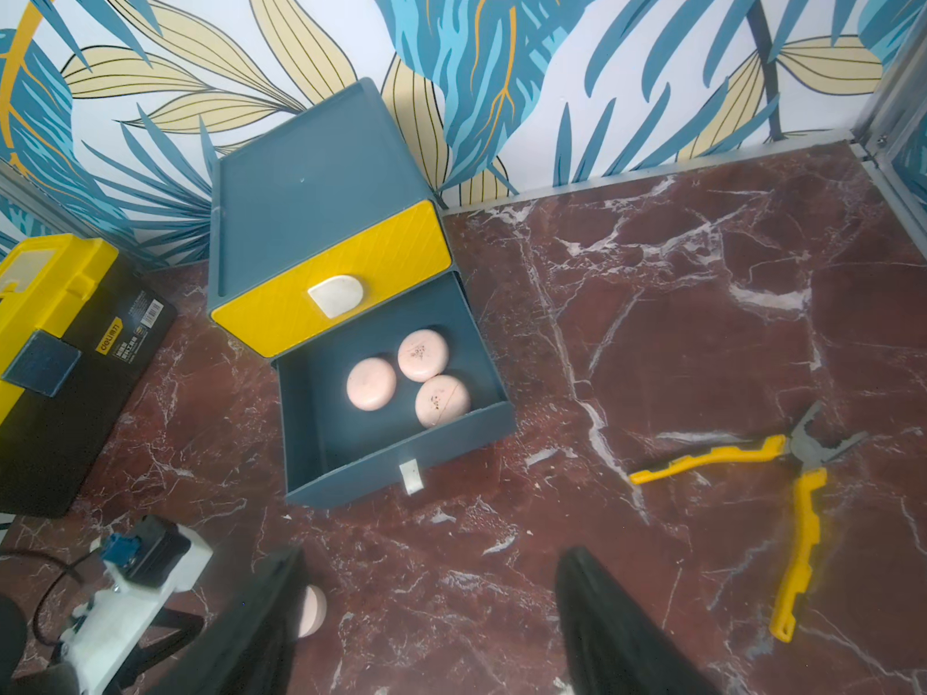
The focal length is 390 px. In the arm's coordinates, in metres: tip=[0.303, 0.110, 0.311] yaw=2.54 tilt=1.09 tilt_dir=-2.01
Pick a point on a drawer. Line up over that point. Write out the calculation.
Drawer: at (396, 254)
Spot straight below the gripper: (532, 612)
Offset right in the image: about -0.057 m
Offset up in the image: about 0.213 m
Image right, in the arm's axes = (cos(yaw), sin(yaw)) = (cos(2.54), sin(2.54)) = (-0.824, 0.566)
Image up, in the arm's axes = (-sin(yaw), cos(yaw)) = (-0.566, -0.824)
Move = offset right * image right + offset up * image up = -0.057 * (-0.824, 0.566) + 0.213 * (-0.566, -0.824) = (-0.074, -0.208) m
Goal = tip + move = (0.303, 0.110) + (-0.074, -0.208) = (0.229, -0.098) m
Distance to move = sqrt((-0.074)^2 + (-0.208)^2) = 0.221 m
Lined up to begin with (within 0.02 m)? 0.221 >= 0.02, so no
